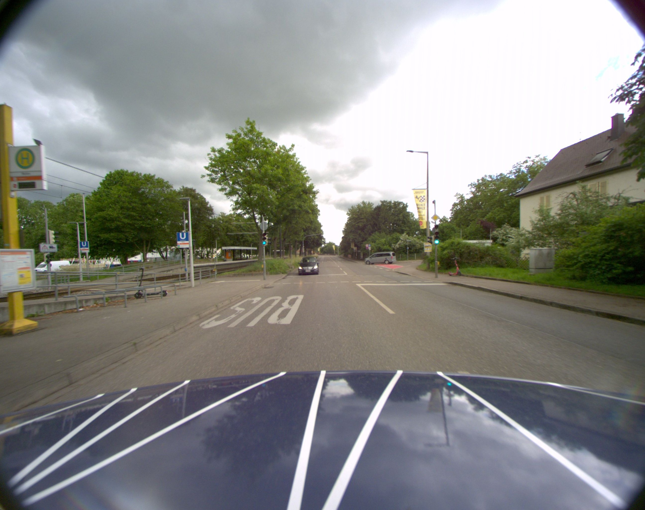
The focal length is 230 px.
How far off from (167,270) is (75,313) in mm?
19985

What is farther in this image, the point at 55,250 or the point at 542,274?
the point at 55,250

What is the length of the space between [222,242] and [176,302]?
4530 centimetres

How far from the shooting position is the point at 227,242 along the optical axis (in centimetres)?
4982

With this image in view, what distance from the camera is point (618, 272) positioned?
7.81 m

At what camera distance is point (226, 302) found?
26.7ft

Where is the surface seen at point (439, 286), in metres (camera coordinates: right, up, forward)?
(6.10, -1.52, 11.97)

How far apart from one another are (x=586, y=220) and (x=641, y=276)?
6000 mm

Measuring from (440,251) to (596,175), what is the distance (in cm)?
1228

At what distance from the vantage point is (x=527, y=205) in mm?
23547

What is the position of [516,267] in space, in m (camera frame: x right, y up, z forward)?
(13.17, -0.67, 15.50)

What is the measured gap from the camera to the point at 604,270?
813 centimetres

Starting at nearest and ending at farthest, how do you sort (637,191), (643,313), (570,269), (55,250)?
(643,313), (570,269), (637,191), (55,250)

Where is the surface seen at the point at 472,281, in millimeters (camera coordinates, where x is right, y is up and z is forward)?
(8741, -1398, 13275)

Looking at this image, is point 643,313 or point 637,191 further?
point 637,191

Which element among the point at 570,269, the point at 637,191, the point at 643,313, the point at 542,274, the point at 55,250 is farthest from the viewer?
the point at 55,250

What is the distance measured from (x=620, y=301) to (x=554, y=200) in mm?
19676

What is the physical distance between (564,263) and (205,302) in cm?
1463

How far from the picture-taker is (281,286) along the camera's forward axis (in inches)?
509

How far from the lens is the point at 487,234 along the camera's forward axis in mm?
42788

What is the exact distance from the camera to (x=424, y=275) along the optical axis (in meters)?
17.6

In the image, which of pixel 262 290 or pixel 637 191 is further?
pixel 637 191

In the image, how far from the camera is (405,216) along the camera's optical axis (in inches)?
2168
